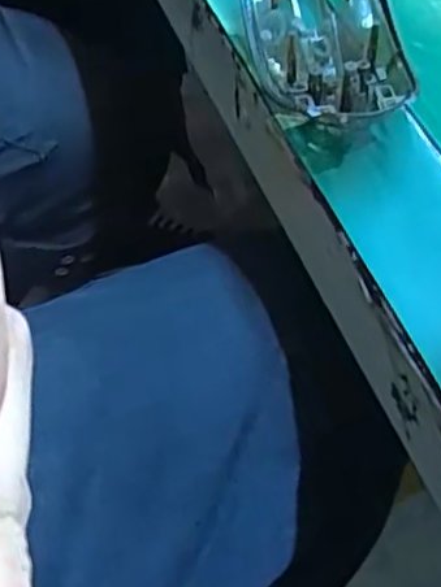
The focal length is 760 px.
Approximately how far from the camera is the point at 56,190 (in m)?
0.543

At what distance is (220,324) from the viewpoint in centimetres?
32.9

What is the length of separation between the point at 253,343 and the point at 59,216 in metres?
0.277

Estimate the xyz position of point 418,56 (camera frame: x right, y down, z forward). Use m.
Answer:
(0.085, -0.102, 0.321)

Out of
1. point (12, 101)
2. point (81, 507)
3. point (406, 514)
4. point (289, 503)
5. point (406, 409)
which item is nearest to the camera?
point (406, 409)

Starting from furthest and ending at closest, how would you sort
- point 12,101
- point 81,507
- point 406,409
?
point 12,101 → point 81,507 → point 406,409

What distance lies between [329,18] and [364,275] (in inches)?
4.84

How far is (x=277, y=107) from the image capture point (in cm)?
29.7

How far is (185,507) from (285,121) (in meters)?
0.159

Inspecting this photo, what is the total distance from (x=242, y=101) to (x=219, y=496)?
0.543 ft

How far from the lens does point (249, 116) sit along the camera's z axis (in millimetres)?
324

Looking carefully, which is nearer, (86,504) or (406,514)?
(86,504)

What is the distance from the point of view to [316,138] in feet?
0.961

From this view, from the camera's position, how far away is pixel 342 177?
0.927ft

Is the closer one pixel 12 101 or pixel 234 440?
pixel 234 440

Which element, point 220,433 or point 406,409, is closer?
point 406,409

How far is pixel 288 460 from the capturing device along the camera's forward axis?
13.01 inches

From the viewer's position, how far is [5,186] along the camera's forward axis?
52.7 cm

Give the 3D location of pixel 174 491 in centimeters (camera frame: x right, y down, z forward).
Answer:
(-1.8, 7.8, 31.1)

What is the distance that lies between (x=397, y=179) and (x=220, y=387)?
0.360 feet

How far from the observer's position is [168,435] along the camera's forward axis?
310mm

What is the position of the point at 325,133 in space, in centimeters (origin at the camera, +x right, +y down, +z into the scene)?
(4.1, -6.3, 29.3)

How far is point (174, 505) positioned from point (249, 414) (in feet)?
0.151
